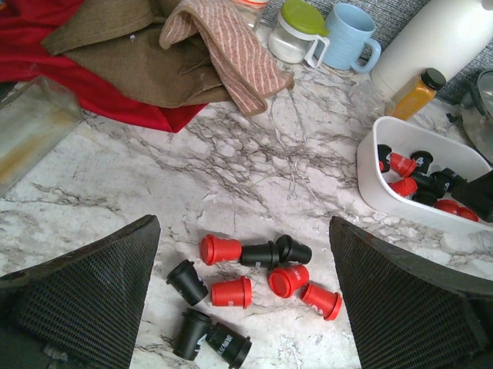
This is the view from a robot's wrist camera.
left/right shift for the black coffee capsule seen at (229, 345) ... Left: 0.01 m.
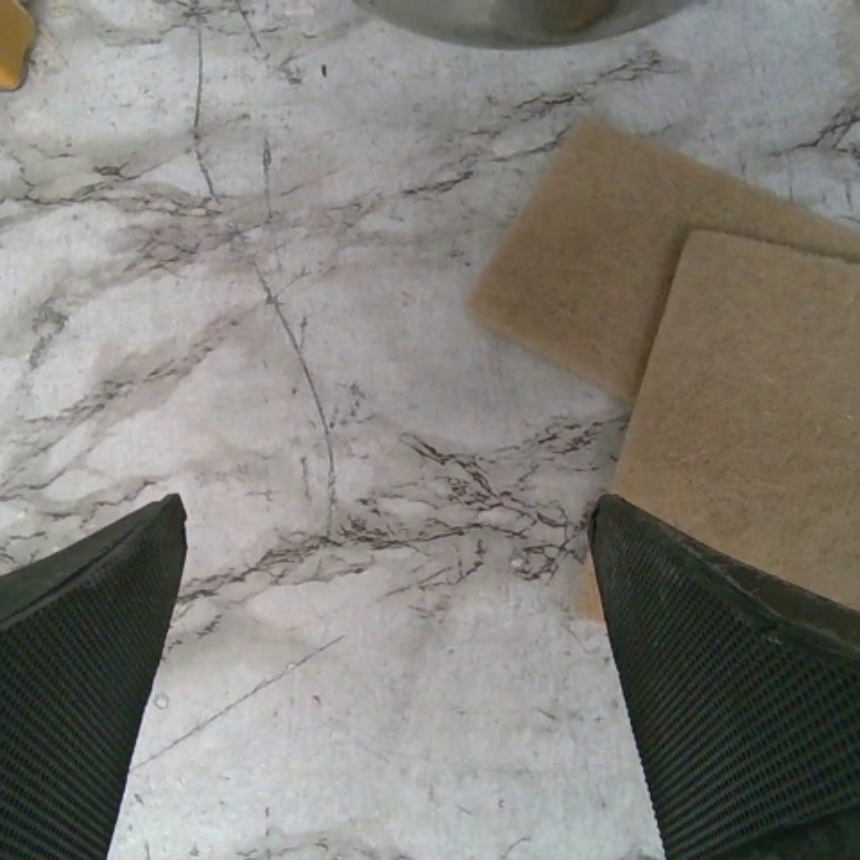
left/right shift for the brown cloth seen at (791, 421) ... Right: 0.14 m.
